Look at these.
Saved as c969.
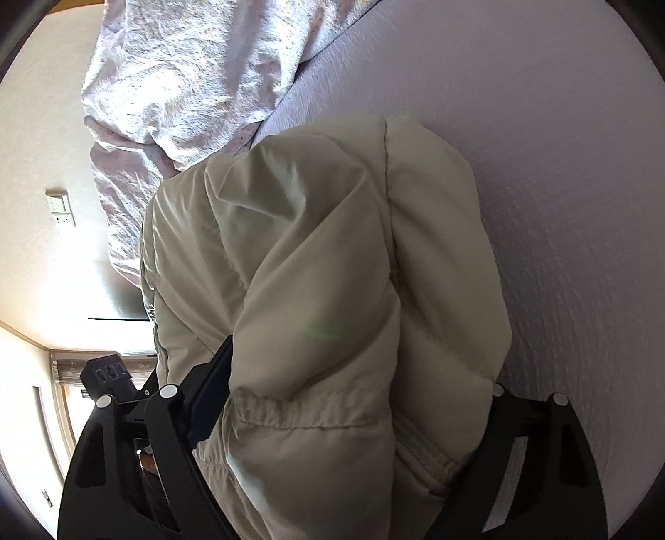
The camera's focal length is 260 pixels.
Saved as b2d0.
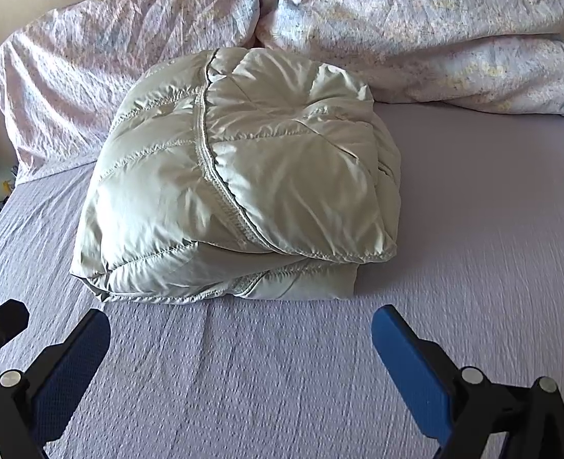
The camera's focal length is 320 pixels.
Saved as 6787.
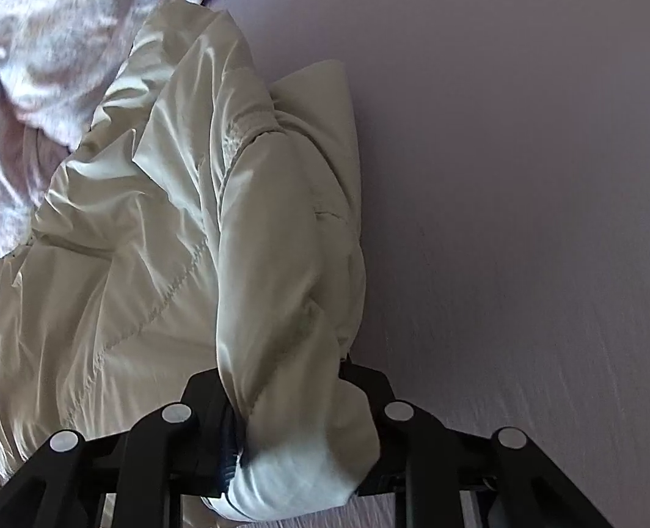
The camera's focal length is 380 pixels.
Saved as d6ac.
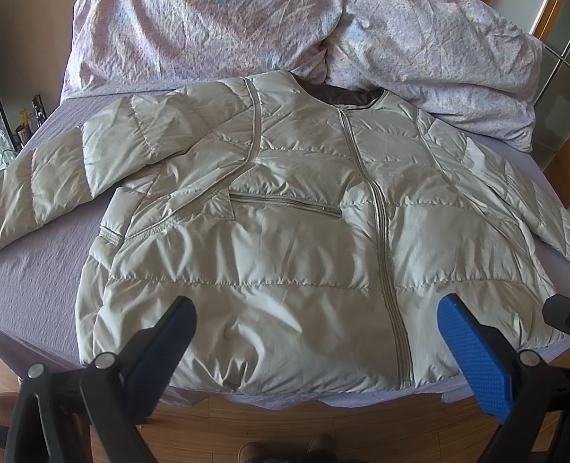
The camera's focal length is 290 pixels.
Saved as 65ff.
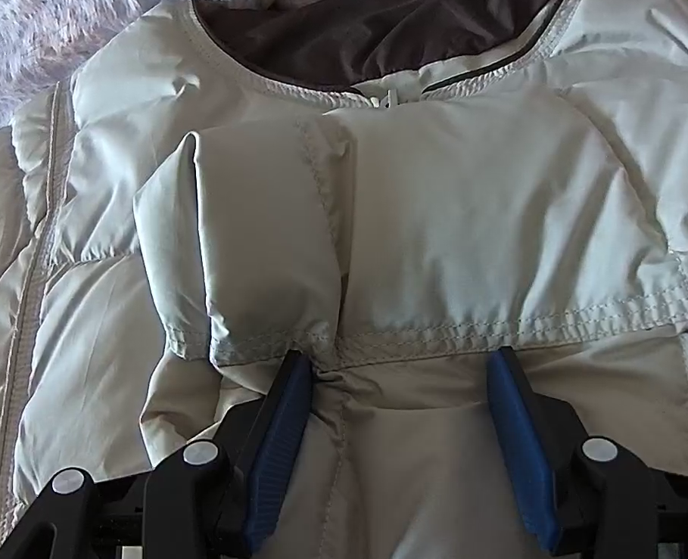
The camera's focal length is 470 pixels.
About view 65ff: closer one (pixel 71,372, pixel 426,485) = Pixel 426,485
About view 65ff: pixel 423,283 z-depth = 113 millimetres
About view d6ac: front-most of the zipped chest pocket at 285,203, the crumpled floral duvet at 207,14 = The zipped chest pocket
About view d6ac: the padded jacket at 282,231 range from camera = 264 millimetres
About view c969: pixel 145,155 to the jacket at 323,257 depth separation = 258 millimetres
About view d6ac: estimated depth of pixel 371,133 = 446 millimetres
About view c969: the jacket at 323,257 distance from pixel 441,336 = 45 millimetres
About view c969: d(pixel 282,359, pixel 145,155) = 464 millimetres
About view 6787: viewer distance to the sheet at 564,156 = 116 millimetres
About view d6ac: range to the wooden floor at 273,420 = 820 millimetres
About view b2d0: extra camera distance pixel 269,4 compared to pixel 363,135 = 177 millimetres
